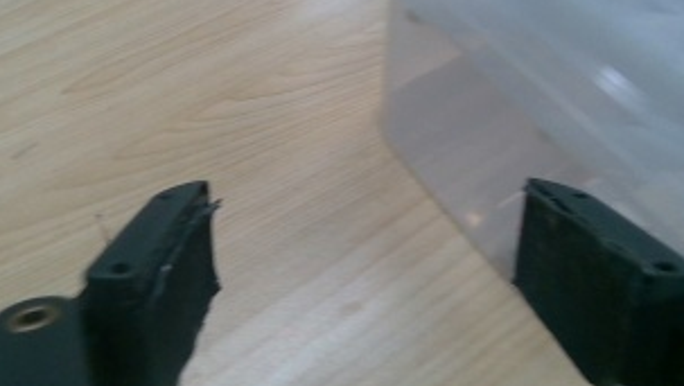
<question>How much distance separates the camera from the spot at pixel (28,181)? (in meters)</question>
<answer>0.218</answer>
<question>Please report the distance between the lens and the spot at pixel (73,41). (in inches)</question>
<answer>10.3</answer>
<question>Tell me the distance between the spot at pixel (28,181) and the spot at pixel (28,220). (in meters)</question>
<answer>0.020</answer>
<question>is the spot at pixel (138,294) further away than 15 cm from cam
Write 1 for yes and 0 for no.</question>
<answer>0</answer>
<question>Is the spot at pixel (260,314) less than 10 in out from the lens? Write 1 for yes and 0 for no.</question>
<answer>1</answer>
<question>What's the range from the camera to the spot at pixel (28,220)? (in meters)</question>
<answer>0.209</answer>
